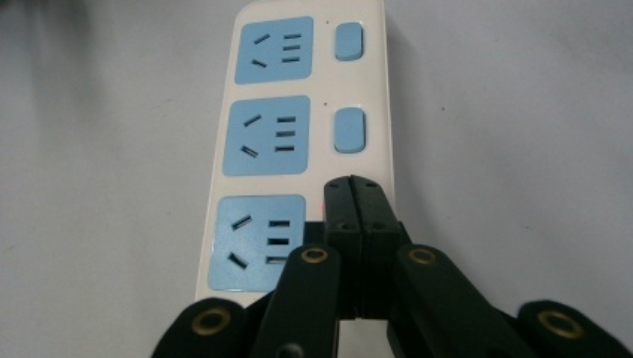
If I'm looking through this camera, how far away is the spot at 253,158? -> around 12.5 cm
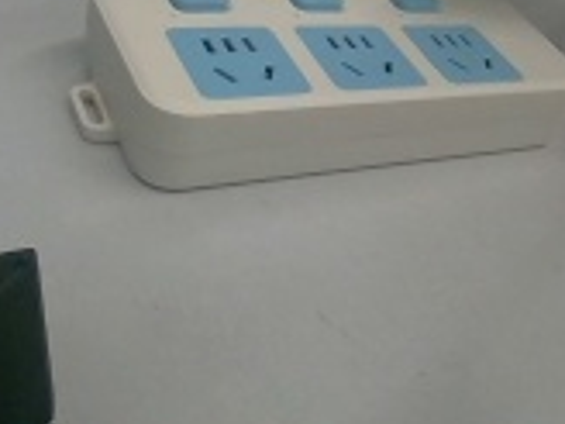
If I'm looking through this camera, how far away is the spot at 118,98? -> around 21.5 cm
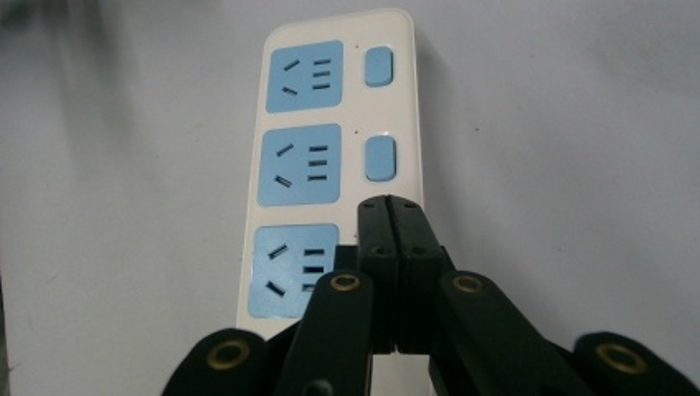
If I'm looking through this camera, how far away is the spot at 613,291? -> around 13.3 cm
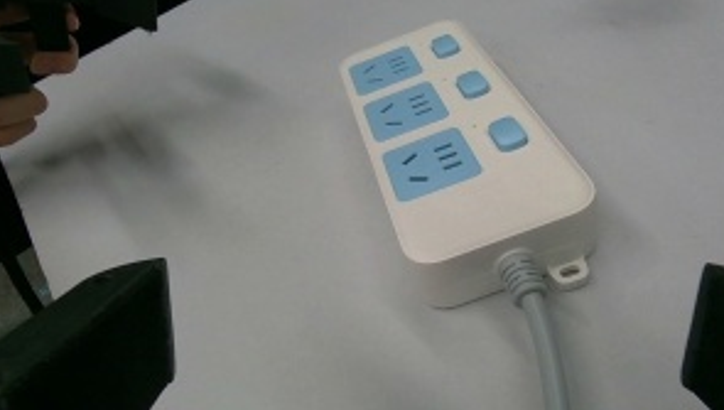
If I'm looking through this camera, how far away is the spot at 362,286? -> around 21.8 cm
